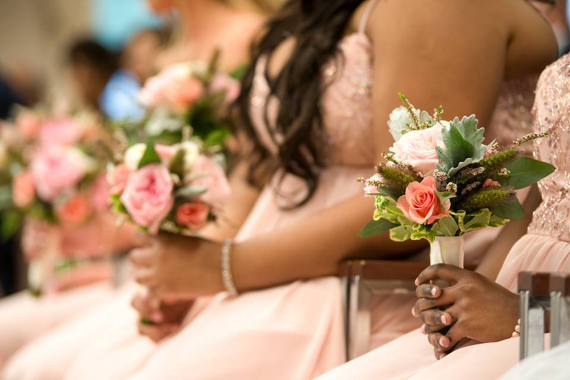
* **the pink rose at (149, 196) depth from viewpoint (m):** 1.59
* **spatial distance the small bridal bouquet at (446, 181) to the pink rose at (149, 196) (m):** 0.51
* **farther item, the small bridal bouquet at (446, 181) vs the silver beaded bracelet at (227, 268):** silver beaded bracelet
